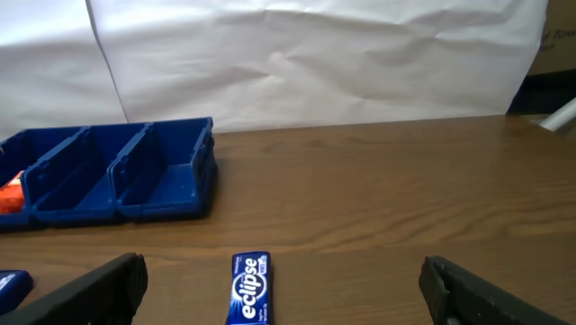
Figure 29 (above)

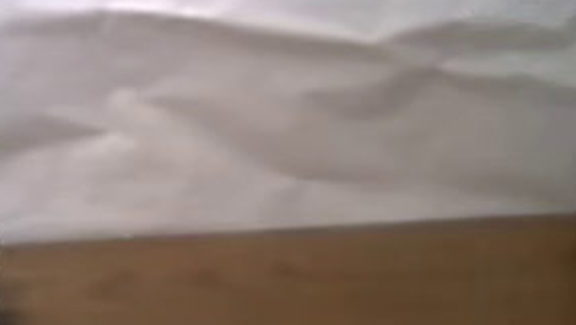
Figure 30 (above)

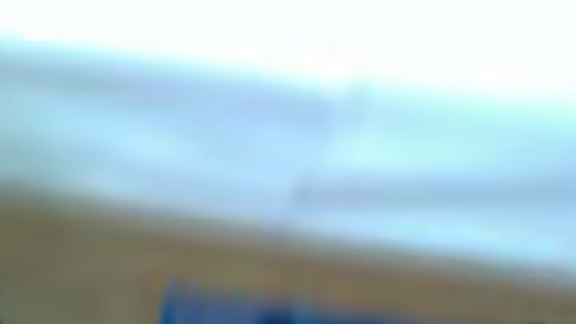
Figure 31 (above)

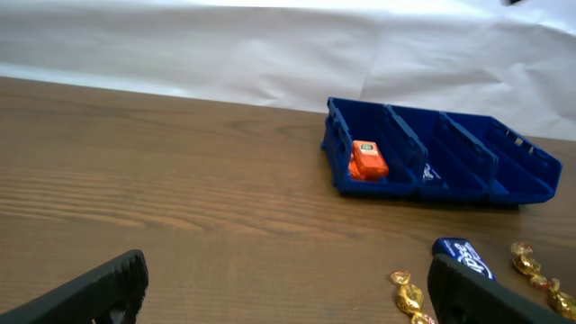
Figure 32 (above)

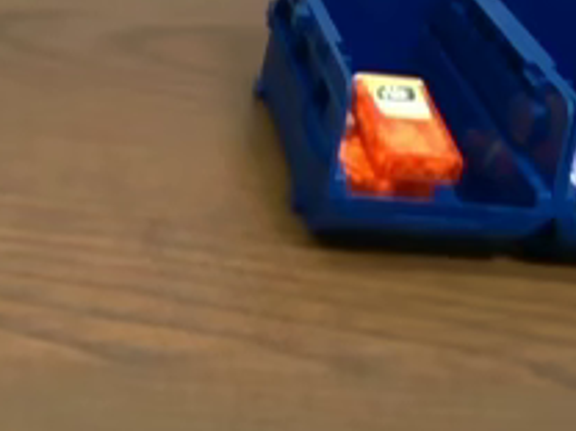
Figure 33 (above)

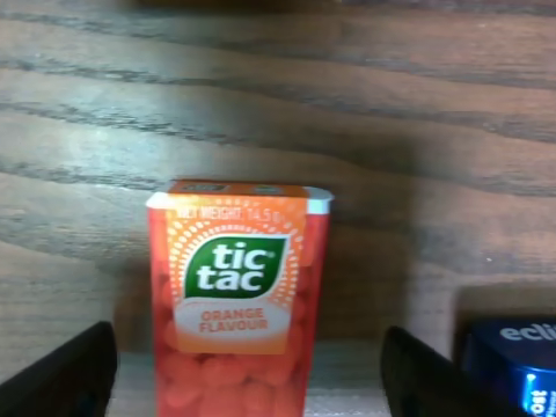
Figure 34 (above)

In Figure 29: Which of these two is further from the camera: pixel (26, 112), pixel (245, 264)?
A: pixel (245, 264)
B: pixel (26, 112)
B
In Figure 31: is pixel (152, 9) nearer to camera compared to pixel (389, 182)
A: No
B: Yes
B
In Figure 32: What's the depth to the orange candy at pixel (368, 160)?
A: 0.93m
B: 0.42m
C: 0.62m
B
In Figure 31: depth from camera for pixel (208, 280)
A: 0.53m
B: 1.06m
A
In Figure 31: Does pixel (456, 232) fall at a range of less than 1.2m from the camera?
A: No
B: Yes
B
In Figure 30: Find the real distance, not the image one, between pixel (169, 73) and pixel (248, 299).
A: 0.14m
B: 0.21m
B
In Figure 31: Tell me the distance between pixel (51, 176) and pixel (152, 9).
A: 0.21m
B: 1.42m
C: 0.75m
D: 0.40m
A
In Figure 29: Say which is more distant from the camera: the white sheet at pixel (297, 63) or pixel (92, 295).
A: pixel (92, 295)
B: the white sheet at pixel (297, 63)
B
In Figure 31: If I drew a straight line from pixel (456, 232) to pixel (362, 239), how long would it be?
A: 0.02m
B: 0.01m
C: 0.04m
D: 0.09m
D
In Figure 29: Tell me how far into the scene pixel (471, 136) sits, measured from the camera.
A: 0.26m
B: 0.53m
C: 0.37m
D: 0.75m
B
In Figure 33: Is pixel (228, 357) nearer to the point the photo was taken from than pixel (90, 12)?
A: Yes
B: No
A
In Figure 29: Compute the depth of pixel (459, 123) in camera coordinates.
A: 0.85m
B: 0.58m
B
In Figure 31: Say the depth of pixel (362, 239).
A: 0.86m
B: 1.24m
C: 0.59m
C
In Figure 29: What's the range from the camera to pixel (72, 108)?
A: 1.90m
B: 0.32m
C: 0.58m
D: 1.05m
C
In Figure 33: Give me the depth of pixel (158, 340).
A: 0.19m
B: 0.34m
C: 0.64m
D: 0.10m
B
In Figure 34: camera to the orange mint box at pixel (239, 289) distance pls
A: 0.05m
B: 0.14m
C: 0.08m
C
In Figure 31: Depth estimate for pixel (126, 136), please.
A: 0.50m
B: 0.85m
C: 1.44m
A
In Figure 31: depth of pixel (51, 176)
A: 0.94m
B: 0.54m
B
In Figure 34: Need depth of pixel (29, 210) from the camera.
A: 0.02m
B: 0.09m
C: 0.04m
B
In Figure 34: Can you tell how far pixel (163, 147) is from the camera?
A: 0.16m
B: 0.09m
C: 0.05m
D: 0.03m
B
